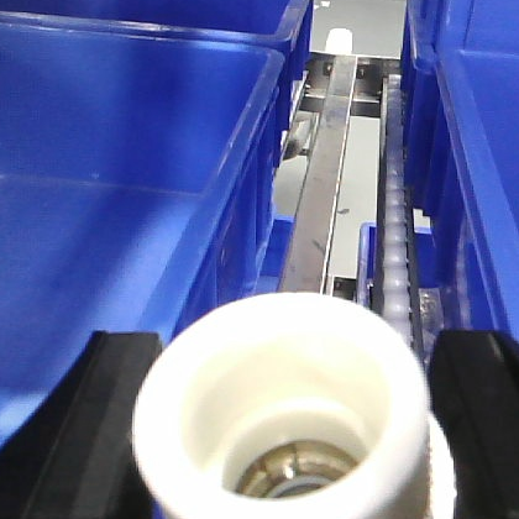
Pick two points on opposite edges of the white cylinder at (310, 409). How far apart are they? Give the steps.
Physical size ≈ 4.3 cm
Opposite edges: (135, 409), (426, 409)
Size in pixels = 426 - 135 = 291 px
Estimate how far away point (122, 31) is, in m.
0.558
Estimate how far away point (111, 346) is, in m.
0.106
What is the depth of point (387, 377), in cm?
9.5
